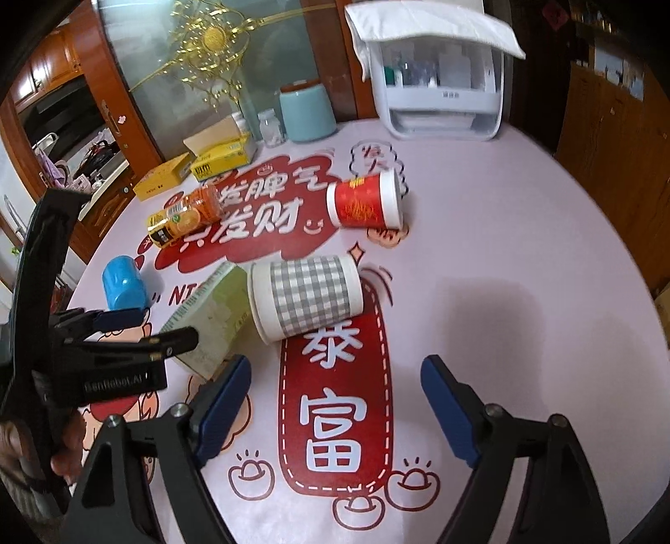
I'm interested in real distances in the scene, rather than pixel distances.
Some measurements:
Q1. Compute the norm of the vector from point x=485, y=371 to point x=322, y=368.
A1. 14.1 cm

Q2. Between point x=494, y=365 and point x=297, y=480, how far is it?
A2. 18.8 cm

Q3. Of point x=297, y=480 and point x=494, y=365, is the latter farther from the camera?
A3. yes

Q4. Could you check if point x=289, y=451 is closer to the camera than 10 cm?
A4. no

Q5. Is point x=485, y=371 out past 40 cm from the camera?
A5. no

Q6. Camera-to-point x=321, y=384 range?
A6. 20.4 cm

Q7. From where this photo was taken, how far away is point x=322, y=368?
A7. 21.2 cm

